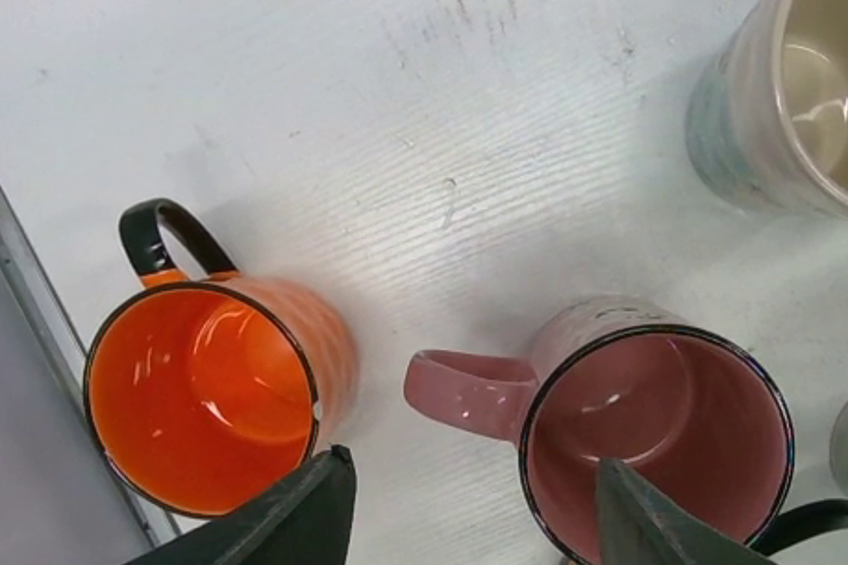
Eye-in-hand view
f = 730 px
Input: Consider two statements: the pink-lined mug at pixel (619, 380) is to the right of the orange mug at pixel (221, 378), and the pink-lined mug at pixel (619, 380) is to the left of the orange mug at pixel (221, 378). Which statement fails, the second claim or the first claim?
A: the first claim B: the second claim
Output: B
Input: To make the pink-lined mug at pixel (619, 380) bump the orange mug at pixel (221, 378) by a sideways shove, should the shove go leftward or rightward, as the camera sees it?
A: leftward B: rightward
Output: A
